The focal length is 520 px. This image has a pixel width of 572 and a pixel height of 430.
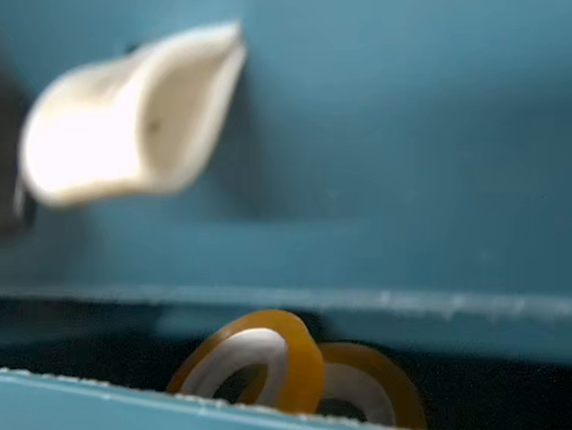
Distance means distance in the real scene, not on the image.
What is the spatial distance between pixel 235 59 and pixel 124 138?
16mm

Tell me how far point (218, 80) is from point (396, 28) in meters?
0.02

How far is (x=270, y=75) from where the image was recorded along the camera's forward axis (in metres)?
0.06

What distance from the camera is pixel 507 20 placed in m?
0.05

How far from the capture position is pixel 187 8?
5.7 cm

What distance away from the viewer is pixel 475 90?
0.175ft

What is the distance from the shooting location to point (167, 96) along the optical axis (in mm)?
50

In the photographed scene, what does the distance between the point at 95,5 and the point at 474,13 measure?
3.9cm

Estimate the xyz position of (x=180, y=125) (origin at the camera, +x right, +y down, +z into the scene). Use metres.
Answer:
(-0.010, -0.008, 0.051)

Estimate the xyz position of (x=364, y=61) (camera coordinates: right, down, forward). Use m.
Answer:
(0.008, -0.014, 0.055)

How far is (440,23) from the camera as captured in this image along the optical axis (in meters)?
0.05

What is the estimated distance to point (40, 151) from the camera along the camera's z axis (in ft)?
0.17

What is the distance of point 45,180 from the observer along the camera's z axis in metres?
0.05

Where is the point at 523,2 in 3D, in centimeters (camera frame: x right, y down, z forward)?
(2.1, -1.7, 4.9)

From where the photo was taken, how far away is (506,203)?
0.188 ft
